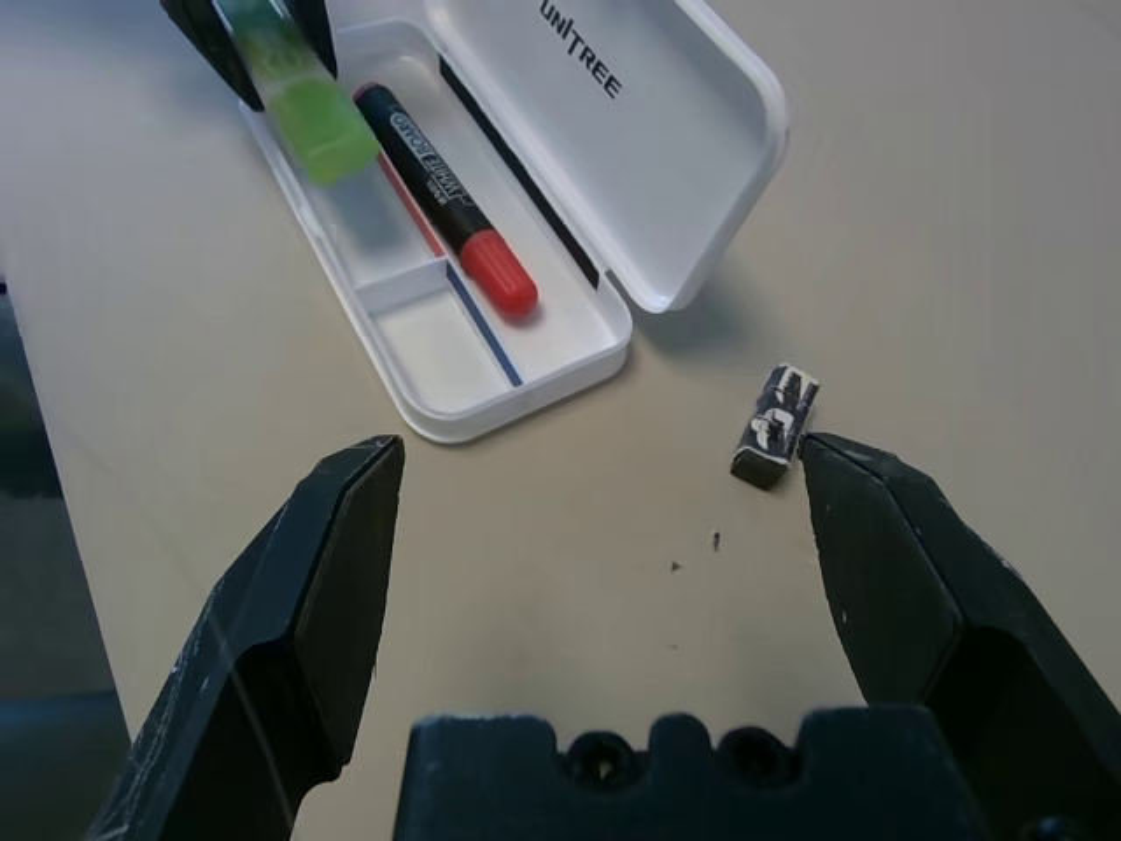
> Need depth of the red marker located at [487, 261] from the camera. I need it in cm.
Approx. 24.9 centimetres
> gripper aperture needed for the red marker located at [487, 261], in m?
Approx. 0.017 metres
